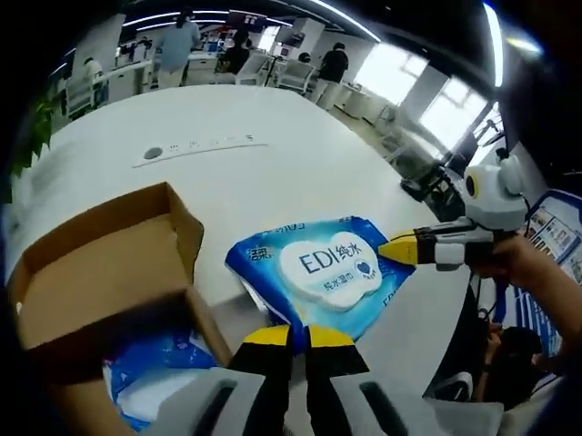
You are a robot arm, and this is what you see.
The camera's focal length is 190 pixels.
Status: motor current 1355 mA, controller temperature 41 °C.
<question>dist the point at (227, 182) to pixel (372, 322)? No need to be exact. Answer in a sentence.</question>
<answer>I'd say 27 centimeters.</answer>
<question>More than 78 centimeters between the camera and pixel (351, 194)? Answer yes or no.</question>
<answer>no</answer>
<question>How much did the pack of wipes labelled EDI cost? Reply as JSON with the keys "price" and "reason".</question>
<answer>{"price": null, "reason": "The price can't be told from the photo."}</answer>
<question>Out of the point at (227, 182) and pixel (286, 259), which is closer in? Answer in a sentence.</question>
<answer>Pixel (286, 259) sits closer.</answer>
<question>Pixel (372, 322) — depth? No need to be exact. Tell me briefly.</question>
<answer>14 centimeters from the camera.</answer>
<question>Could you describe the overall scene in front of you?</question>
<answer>I see a large white table in an open, office-like room, with an open cardboard box and blue packs of wipes near me. One pack is held up by a yellow-tipped gripper on the right, close to another pair of yellow-tipped jaws at the bottom. People, chairs and bright windows are visible in the background.</answer>
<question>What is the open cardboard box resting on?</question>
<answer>The open cardboard box is on the white table.</answer>
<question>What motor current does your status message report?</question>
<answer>The reported motor current is 1355 mA.</answer>
